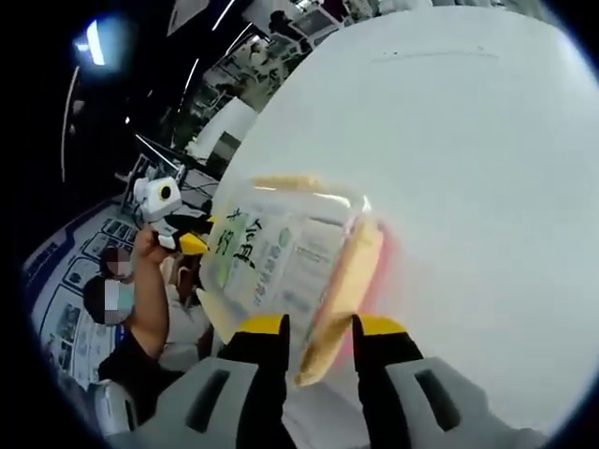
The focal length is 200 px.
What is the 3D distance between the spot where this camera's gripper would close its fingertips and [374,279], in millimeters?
72

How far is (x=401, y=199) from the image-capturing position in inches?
7.72

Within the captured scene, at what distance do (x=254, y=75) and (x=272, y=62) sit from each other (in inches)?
28.15

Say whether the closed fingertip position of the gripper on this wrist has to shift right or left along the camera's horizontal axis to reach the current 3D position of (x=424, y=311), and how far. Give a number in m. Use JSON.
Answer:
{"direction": "right", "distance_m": 0.079}

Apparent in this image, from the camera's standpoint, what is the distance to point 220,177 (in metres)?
0.857

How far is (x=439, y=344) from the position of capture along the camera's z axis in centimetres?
12.5

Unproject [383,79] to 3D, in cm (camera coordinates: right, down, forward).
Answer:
(11.7, -27.7, 28.3)

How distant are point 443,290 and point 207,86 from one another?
555.8 centimetres

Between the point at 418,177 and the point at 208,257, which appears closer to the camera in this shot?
the point at 418,177

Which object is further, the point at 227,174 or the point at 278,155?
the point at 227,174

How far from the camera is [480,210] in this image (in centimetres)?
13.9

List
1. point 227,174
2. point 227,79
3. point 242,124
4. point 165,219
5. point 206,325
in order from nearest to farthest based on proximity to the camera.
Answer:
1. point 165,219
2. point 227,174
3. point 206,325
4. point 242,124
5. point 227,79

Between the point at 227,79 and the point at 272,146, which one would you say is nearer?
the point at 272,146

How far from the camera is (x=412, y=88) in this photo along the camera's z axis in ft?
0.769

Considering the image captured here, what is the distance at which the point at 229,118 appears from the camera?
162.0cm

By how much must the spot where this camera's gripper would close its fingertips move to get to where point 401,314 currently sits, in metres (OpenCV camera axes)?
(0.062, 0.023, 0.029)

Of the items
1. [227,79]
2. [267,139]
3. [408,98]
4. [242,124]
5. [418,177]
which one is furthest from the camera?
[227,79]

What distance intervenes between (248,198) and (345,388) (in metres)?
0.233

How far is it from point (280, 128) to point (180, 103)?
5.078 m

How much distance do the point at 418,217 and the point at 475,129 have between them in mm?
136

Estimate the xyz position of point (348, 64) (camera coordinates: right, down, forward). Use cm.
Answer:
(7.4, -43.4, 39.0)

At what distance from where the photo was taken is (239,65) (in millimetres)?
2898

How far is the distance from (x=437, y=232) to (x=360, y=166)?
0.132 meters

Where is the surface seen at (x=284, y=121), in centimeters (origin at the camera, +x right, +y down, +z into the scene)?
(-9.1, -27.2, 44.9)

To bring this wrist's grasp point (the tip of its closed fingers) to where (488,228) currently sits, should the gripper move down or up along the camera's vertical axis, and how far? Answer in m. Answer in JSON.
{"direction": "up", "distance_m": 0.054}

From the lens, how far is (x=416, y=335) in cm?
14.1

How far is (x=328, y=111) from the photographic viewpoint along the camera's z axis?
1.118 feet
